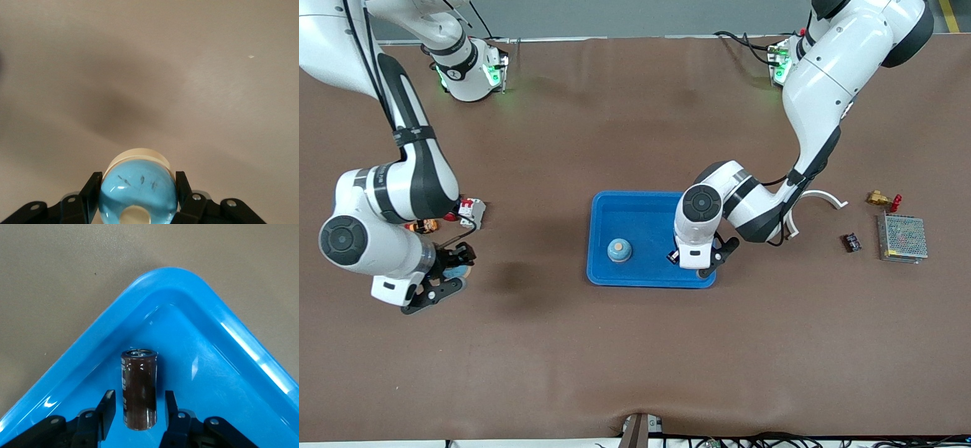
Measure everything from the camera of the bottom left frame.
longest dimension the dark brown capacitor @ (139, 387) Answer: It comes to about 6.6 centimetres.
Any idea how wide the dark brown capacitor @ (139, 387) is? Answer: Maybe 2.6 centimetres.
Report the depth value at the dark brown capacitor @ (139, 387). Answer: Around 13.9 centimetres.
